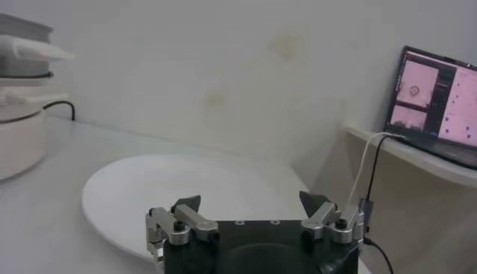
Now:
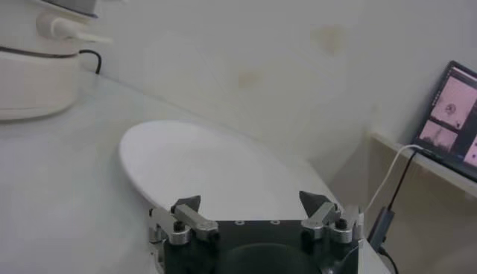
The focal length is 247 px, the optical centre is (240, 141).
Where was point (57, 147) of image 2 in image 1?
[27, 203]
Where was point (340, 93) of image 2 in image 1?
[306, 95]
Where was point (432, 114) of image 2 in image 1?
[398, 98]
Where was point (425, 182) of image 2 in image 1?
[407, 164]
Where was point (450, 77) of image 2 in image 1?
[407, 61]
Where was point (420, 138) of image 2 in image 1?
[391, 123]
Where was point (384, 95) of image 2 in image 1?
[349, 89]
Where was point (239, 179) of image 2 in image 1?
[210, 199]
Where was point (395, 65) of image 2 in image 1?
[352, 60]
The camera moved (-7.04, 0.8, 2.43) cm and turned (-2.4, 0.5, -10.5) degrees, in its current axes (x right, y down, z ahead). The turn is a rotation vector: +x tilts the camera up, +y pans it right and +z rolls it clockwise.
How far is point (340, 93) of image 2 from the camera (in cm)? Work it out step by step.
In image 1: (306, 95)
Lens distortion: small
Without the rotation = (306, 95) rotated by (2.4, -0.5, 10.5) degrees = (312, 97)
Shift in x = 312 - 340 = -28 px
Pixels from centre = 312 - 240 = 72 px
Depth = (focal length * move right - pixels from centre * move ahead) / shift = (247 * (-7.04) - 72 * 2.43) / (-28) = (-1738.88 - 174.96) / (-28) = -1913.84 / (-28) = 68.4 cm
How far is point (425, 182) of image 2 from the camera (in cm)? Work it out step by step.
In image 1: (407, 164)
Lens distortion: small
Without the rotation = (407, 164) rotated by (2.4, -0.5, 10.5) degrees = (397, 183)
Shift in x = 397 - 425 = -28 px
Pixels from centre = 397 - 240 = 157 px
Depth = (focal length * move right - pixels from centre * move ahead) / shift = (247 * (-7.04) - 157 * 2.43) / (-28) = (-1738.88 - 381.51) / (-28) = -2120.39 / (-28) = 75.7 cm
